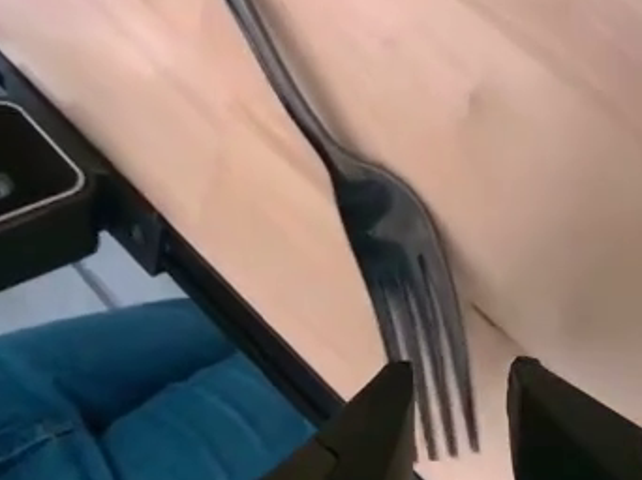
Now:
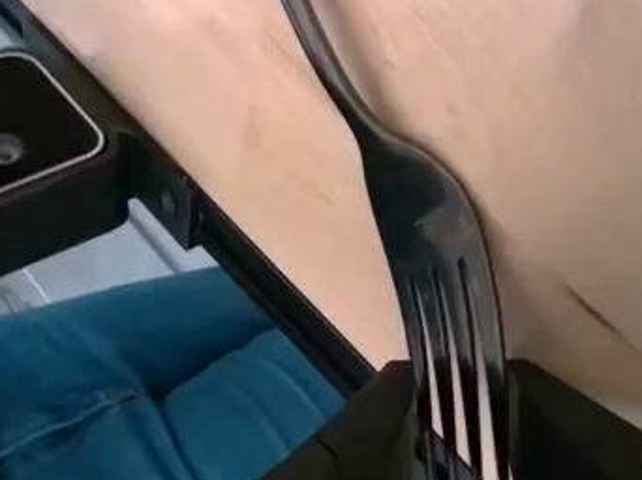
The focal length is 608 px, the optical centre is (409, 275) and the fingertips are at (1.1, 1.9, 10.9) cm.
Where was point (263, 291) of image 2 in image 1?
[225, 310]
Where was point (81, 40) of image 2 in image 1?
[59, 91]
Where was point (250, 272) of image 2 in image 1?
[212, 294]
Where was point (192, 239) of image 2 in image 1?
[159, 266]
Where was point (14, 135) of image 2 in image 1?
[3, 174]
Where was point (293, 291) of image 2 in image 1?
[253, 310]
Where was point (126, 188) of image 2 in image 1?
[96, 222]
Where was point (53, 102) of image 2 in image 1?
[37, 145]
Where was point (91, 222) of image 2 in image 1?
[68, 250]
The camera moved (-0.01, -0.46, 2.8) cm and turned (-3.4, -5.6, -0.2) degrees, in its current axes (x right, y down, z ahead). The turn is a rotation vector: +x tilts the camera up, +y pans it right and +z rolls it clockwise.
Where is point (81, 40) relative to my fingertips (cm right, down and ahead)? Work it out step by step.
Match in image 1: (59, 91)
Lens distortion: small
Without the rotation = (59, 91) rotated by (3.4, 5.6, 0.2) degrees = (129, 60)
Parallax in x = 129 - 81 = 48 px
Pixels from centre = 129 - 409 = -280 px
Depth = (focal length * move right - pixels from centre * move ahead) / parallax = (608 * (-0.01) - (-280) * 2.8) / 48 = (-6.08 - (-784)) / 48 = 777.92 / 48 = 16.2 cm
Right of the camera ~ -8.8 cm
Down from the camera ~ -6.4 cm
Offset = (right, down, depth) - fingertips = (-8.8, -6.4, 16.2) - (1.1, 1.9, 10.9) = (-9.9, -8.3, 5.3) cm
Would the fingertips close on that exact spot? no
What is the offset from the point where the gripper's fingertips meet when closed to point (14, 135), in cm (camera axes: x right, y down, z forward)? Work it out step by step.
Match in image 1: (3, 174)
Lens distortion: small
Without the rotation = (3, 174) rotated by (3.4, 5.6, 0.2) degrees = (80, 142)
Parallax in x = 80 - 14 = 66 px
Pixels from centre = 80 - 409 = -329 px
Depth = (focal length * move right - pixels from centre * move ahead) / parallax = (608 * (-0.01) - (-329) * 2.8) / 66 = (-6.08 - (-921.2)) / 66 = 915.12 / 66 = 13.9 cm
Right of the camera ~ -9.2 cm
Down from the camera ~ -3.2 cm
Offset = (right, down, depth) - fingertips = (-9.2, -3.2, 13.9) - (1.1, 1.9, 10.9) = (-10.3, -5.1, 3.0) cm
Would the fingertips close on that exact spot? no
